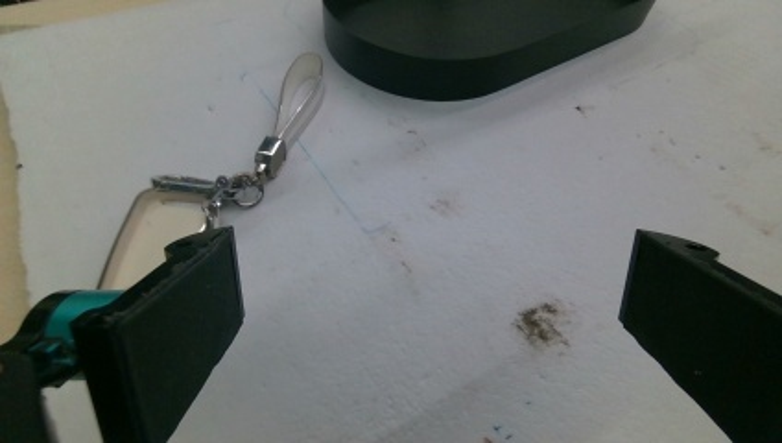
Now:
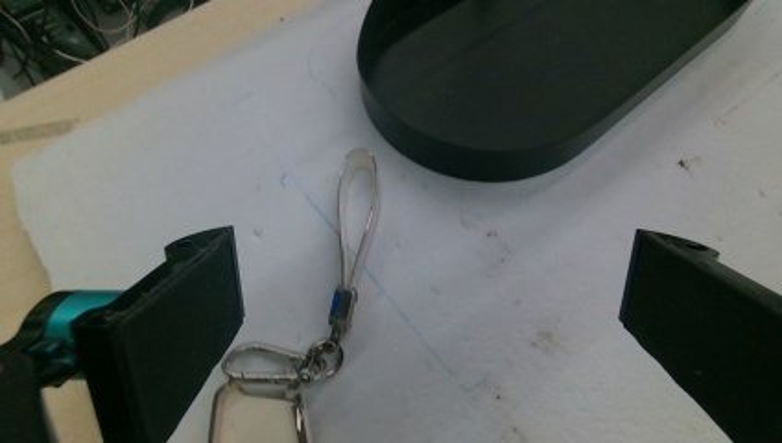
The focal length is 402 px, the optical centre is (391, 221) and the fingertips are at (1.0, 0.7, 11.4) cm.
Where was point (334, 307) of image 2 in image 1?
[261, 146]
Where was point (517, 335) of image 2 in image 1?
[419, 199]
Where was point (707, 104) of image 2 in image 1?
[604, 75]
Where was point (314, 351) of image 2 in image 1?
[236, 180]
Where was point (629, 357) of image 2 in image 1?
[512, 226]
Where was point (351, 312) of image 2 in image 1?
[277, 162]
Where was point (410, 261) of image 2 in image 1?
[338, 141]
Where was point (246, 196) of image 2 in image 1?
[207, 83]
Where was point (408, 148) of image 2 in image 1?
[352, 62]
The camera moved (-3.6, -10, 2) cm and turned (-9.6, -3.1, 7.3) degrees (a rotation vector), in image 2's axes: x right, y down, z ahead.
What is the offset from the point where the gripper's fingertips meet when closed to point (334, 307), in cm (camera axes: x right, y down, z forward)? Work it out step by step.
In image 1: (261, 146)
Lens distortion: small
With the camera's turn undone = (261, 146) rotated by (9.6, 3.1, -7.3) degrees = (267, 92)
Parallax in y = 92 - 307 = -215 px
Pixels from centre = 92 - 221 = -129 px
Depth = (focal length * move down - pixels from centre * move ahead) / parallax = (402 * (-10) - (-129) * 2) / (-215) = (-4020 - (-258)) / (-215) = -3762 / (-215) = 17.5 cm
Right of the camera = (x - centre x) * depth / focal length = (334 - 391) * 17.5 / 402 = -2.5 cm
Down from the camera = (y - centre y) * depth / focal length = (307 - 221) * 17.5 / 402 = 3.7 cm
From the fingertips = (right, down, depth) - fingertips = (-2.5, 3.7, 17.5) - (1.0, 0.7, 11.4) = (-3.5, 3.0, 6.1) cm
Would closing now pinch that exact spot? no
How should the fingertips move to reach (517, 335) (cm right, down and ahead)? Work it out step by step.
In image 1: (419, 199)
Lens distortion: small
With the camera's turn undone = (419, 199) rotated by (9.6, 3.1, -7.3) degrees = (434, 125)
Parallax in y = 125 - 335 = -210 px
Pixels from centre = 125 - 221 = -96 px
Depth = (focal length * move down - pixels from centre * move ahead) / parallax = (402 * (-10) - (-96) * 2) / (-210) = (-4020 - (-192)) / (-210) = -3828 / (-210) = 18.2 cm
Right of the camera = (x - centre x) * depth / focal length = (517 - 391) * 18.2 / 402 = 5.7 cm
Down from the camera = (y - centre y) * depth / focal length = (335 - 221) * 18.2 / 402 = 5.2 cm
From the fingertips = (right, down, depth) - fingertips = (5.7, 5.2, 18.2) - (1.0, 0.7, 11.4) = (4.7, 4.5, 6.8) cm
Would closing now pinch that exact spot? no
